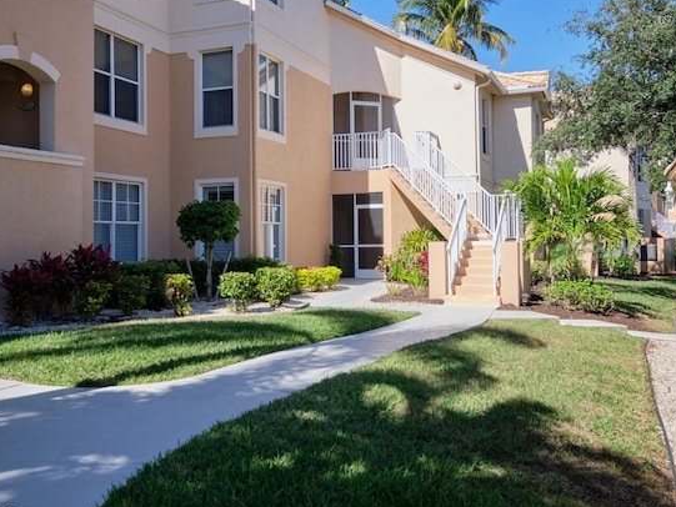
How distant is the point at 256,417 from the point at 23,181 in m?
7.48

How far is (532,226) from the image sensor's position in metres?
13.4

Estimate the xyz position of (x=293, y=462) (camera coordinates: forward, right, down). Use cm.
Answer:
(418, -30, 140)

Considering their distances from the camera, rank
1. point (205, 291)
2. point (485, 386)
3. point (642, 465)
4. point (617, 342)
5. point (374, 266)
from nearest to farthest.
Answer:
point (642, 465) → point (485, 386) → point (617, 342) → point (205, 291) → point (374, 266)

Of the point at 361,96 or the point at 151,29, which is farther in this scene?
the point at 361,96

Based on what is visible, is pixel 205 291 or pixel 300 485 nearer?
pixel 300 485

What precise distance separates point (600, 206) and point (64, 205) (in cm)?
1056

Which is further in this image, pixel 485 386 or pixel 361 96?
pixel 361 96

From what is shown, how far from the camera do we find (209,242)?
43.2 ft

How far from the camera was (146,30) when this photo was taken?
15.4 meters

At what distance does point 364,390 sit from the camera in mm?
6048

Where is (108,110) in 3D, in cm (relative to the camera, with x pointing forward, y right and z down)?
(1436, -528, -328)

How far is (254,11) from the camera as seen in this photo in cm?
1559

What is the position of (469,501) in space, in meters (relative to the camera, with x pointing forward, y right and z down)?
(3.77, 0.79, 1.49)

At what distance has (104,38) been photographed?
1438 cm

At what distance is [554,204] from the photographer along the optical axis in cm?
1327

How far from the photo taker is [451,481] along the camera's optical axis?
405cm

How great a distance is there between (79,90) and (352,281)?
952cm

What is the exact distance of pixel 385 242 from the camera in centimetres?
1906

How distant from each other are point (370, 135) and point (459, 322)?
10203mm

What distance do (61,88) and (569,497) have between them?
11.2m

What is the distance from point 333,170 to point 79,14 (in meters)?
9.35

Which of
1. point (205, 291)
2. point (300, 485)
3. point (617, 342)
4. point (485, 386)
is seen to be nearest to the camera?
point (300, 485)
